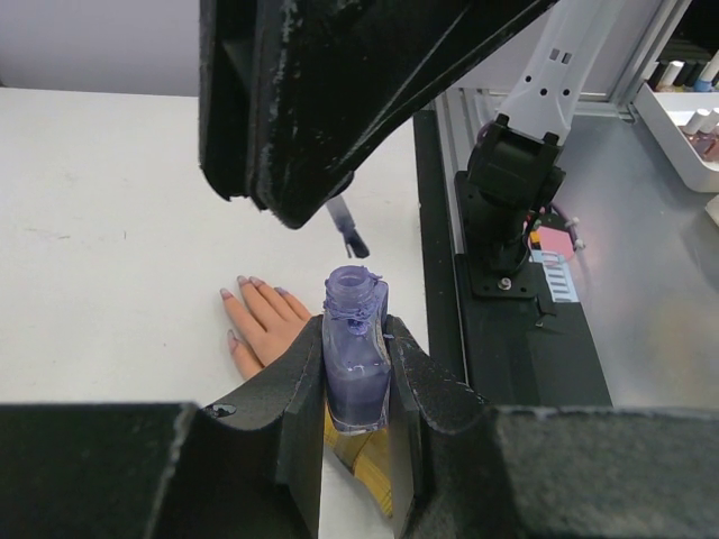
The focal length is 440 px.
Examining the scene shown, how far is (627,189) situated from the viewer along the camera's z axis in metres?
0.582

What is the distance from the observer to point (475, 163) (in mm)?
425

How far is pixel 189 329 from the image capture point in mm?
435

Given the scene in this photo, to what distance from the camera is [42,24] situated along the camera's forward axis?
63.9cm

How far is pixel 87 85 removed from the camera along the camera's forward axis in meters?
0.709

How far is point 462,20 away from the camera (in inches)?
3.54

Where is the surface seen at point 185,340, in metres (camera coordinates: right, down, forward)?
(-0.172, 0.063, 0.427)

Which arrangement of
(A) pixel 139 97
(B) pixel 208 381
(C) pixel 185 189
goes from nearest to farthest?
(B) pixel 208 381
(C) pixel 185 189
(A) pixel 139 97

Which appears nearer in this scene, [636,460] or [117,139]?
[636,460]

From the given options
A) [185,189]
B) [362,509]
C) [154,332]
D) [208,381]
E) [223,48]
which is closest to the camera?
[223,48]

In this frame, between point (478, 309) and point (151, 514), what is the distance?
448 mm

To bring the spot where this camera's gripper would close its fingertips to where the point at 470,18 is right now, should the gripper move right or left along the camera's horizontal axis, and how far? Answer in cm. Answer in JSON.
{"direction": "right", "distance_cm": 2.4}

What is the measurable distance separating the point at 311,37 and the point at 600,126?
722mm

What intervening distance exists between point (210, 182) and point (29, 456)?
0.069 meters

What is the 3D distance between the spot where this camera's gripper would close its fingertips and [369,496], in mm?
259

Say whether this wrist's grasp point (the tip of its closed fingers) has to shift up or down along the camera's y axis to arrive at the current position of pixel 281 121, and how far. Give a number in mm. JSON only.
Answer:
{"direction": "up", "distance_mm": 43}

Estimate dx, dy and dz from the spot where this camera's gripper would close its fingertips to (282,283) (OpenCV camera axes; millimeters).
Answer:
(-84, -10, 323)

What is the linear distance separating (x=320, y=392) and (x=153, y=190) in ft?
1.688

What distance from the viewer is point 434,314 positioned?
18.17 inches

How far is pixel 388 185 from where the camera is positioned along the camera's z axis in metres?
0.570

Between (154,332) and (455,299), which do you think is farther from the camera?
(455,299)

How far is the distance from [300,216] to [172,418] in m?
0.054

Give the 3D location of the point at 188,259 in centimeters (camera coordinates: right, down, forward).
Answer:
(-19.2, -1.8, 48.5)

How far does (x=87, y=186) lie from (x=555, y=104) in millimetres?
539

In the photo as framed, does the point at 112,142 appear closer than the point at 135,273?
No

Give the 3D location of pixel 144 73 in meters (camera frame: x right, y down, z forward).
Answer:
(-0.347, -0.323, 0.694)

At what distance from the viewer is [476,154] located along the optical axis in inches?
16.79
